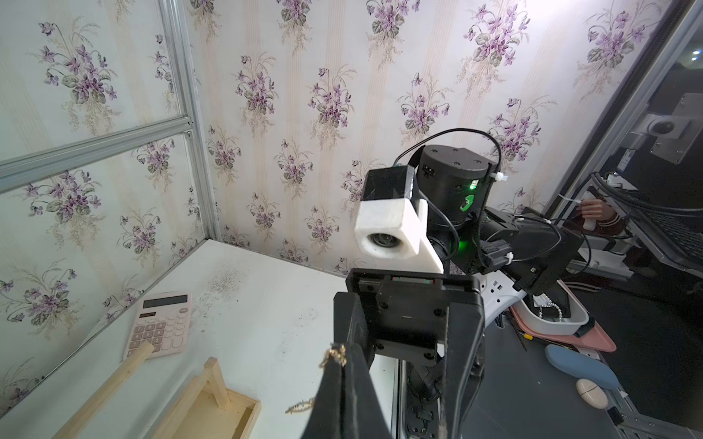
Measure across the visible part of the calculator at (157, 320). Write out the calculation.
Actual span ≈ 14.9 cm
Opposite edges: (157, 294), (157, 357)
Apparent span = 357 − 294 = 63 px
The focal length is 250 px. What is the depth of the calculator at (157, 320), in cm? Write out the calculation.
Depth = focal length × actual span ÷ apparent span = 250 × 14.9 ÷ 63 = 59.1 cm
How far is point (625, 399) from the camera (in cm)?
61.8
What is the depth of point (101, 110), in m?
0.53
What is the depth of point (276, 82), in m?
0.66
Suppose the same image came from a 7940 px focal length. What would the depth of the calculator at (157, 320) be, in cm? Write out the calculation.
Depth = focal length × actual span ÷ apparent span = 7940 × 14.9 ÷ 63 = 1877.9 cm
